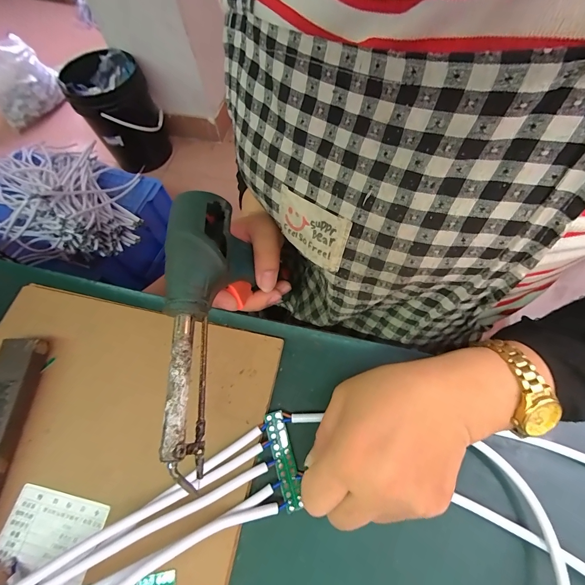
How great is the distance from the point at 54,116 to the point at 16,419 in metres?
2.337

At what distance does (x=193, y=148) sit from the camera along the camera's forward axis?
1609 millimetres

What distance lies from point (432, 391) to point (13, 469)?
0.300m

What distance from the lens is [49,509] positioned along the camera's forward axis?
21.2cm

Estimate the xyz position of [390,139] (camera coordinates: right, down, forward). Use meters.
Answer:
(0.049, -0.076, 0.150)

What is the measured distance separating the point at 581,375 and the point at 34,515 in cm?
37.4

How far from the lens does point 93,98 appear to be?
1163 mm

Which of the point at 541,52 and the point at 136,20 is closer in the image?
the point at 541,52

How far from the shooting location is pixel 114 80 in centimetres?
126.0

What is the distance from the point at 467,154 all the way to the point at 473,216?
0.096ft

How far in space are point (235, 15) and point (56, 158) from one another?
83.1 cm

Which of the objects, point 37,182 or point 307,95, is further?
point 37,182

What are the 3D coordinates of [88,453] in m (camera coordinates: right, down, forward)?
(-0.154, 0.122, 0.228)

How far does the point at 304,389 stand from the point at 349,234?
0.131 meters

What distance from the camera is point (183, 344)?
0.594 ft

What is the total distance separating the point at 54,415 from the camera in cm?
23.7

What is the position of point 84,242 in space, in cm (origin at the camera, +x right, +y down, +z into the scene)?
(-42.5, -10.3, 61.7)

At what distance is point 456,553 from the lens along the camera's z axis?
0.666 feet

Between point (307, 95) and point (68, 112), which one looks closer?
point (307, 95)

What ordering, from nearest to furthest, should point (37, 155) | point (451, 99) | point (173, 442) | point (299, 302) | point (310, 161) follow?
point (451, 99) < point (173, 442) < point (310, 161) < point (299, 302) < point (37, 155)

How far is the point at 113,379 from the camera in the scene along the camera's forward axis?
249mm

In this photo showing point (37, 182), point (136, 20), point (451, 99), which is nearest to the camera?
point (451, 99)

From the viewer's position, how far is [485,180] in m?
0.135
